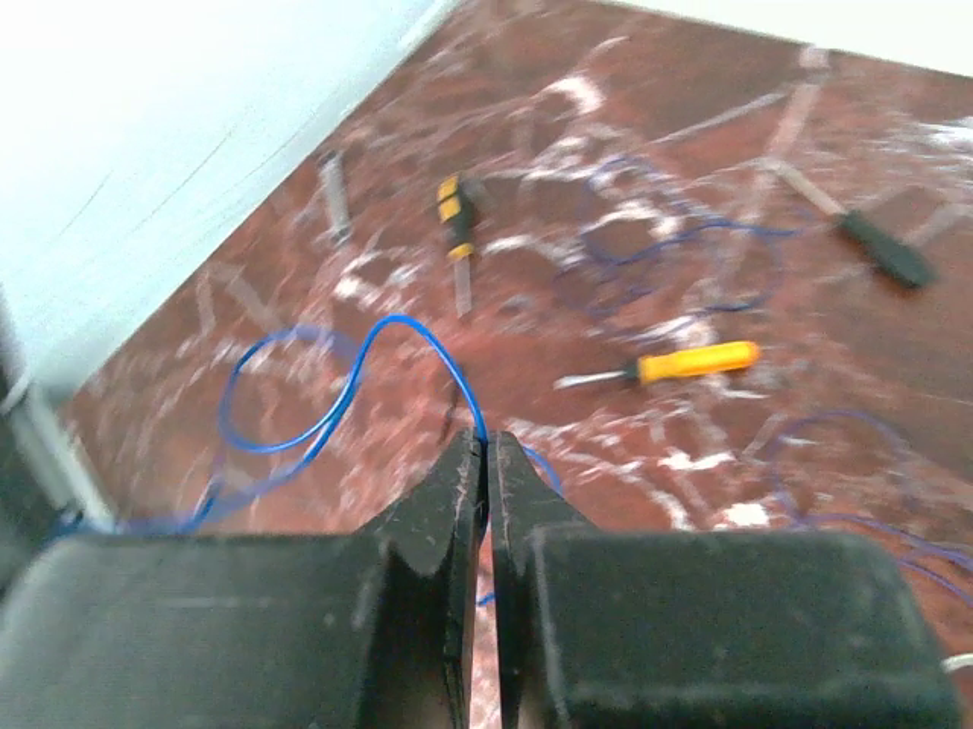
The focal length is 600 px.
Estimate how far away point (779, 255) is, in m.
0.426
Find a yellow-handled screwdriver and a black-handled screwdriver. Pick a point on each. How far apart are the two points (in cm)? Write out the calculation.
Yellow-handled screwdriver: pixel (735, 356), depth ≈ 39.0 cm
Black-handled screwdriver: pixel (897, 258), depth ≈ 38.4 cm
Difference in the image plane ≈ 12.2 cm
Depth difference = 39.0 - 38.4 = 0.6 cm
Distance = sqrt(difference in the image plane^2 + depth difference^2) = sqrt(12.2^2 + 0.6^2) = 12.2 cm
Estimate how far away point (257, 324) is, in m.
0.572
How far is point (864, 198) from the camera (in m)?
0.425
